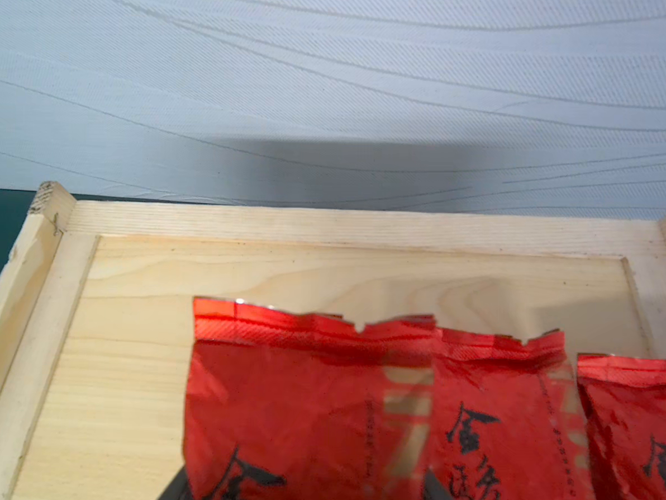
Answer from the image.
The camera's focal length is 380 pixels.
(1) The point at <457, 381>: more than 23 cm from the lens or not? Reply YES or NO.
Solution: NO
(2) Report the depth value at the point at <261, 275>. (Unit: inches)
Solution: Looks like 7.0 in.
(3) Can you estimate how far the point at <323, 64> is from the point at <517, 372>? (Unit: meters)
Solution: My estimate is 0.250 m.
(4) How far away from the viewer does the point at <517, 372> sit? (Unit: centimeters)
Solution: It's 13.5 cm away.
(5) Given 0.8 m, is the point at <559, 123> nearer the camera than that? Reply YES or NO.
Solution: YES
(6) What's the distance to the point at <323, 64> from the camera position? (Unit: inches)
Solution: About 11.8 in from the camera.
